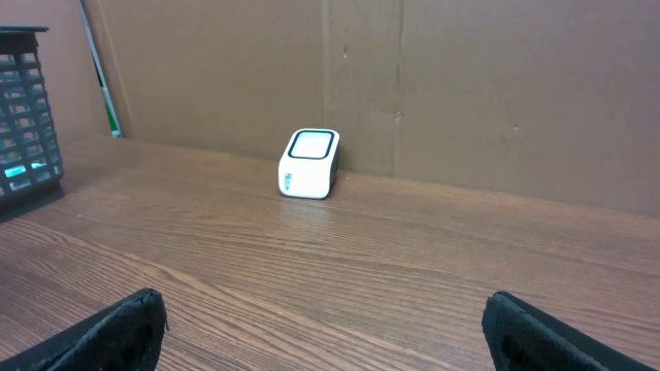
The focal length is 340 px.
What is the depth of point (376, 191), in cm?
60.2
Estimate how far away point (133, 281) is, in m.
0.391
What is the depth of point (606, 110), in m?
0.477
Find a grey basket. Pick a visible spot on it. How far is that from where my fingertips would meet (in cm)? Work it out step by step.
Where the fingertips would meet: pixel (326, 306), depth ≈ 9.5 cm
Grey basket: pixel (31, 160), depth ≈ 53.7 cm
Ahead = object depth - fingertip depth = 53.7 - 9.5 = 44.2 cm
Right of the fingertips ≈ -47.9 cm
Down from the fingertips ≈ -7.4 cm
Straight-line distance = √(ahead² + right² + down²) = √(44.2² + (-47.9)² + (-7.4)²) = 65.6 cm
